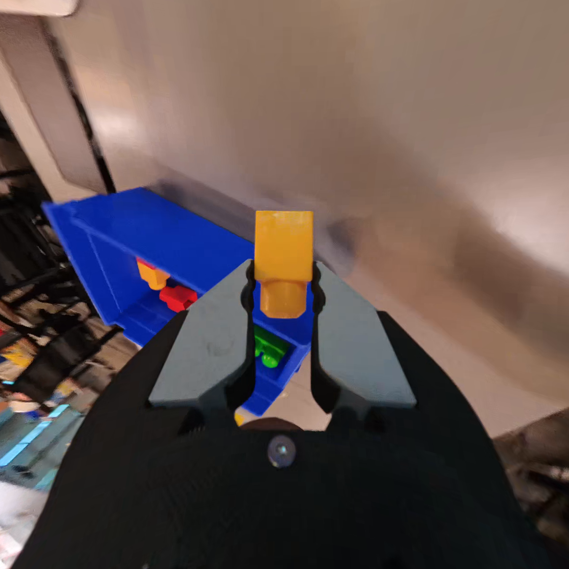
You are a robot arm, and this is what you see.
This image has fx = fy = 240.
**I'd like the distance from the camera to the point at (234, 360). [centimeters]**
Roughly 7.4cm from the viewpoint.

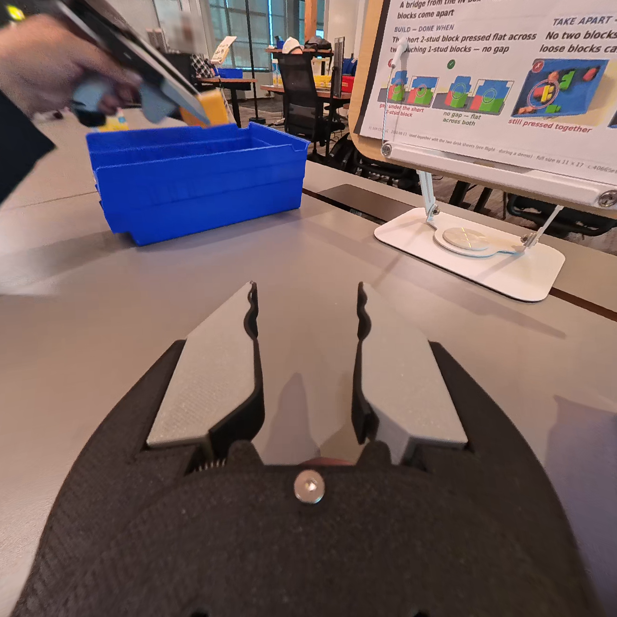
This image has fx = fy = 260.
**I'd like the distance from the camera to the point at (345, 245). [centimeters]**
Roughly 37.3cm from the viewpoint.

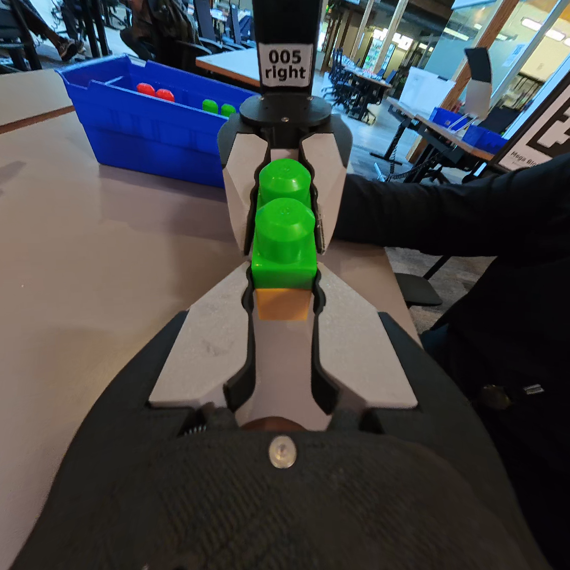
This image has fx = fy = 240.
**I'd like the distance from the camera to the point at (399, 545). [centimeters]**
Roughly 3.9cm from the viewpoint.

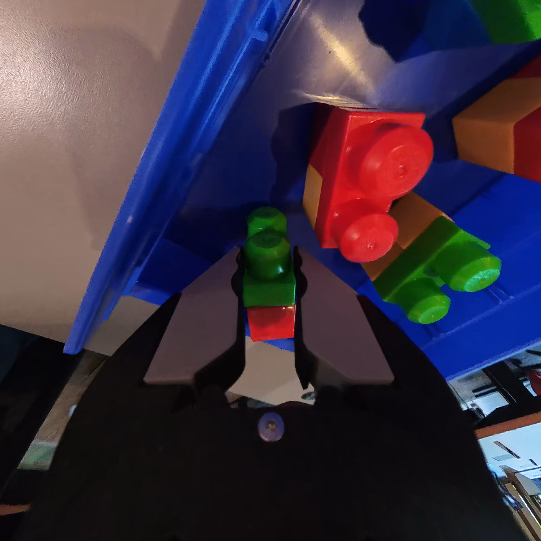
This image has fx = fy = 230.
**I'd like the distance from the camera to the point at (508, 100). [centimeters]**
Roughly 12.2cm from the viewpoint.

